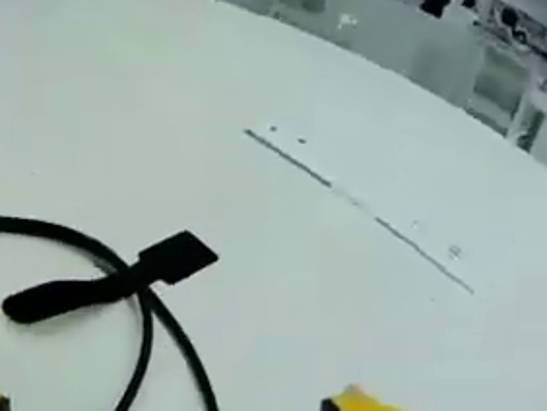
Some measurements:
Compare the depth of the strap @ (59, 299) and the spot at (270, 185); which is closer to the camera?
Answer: strap @ (59, 299)
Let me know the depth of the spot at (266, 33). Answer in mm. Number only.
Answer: 886
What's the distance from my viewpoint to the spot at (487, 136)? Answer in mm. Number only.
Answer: 760
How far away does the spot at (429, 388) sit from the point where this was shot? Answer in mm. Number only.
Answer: 242
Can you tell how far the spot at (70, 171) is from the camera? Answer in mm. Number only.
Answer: 307
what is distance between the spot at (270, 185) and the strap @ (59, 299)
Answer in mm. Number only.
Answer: 222
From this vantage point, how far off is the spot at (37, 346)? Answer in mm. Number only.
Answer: 182
